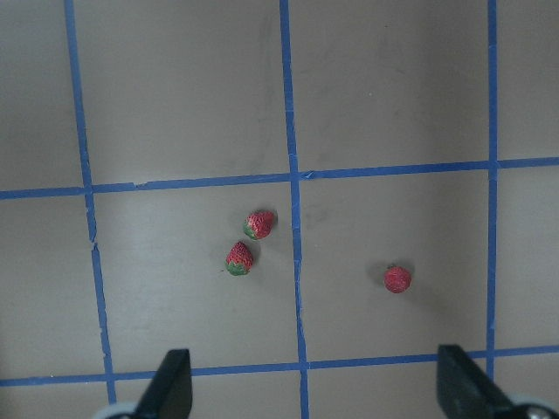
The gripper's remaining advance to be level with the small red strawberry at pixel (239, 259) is 0.300 m.
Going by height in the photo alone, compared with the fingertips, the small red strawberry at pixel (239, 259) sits higher.
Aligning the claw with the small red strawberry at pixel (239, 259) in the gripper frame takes 0.062 m to the left and 0.029 m down.
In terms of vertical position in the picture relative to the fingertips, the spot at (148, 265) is further up.
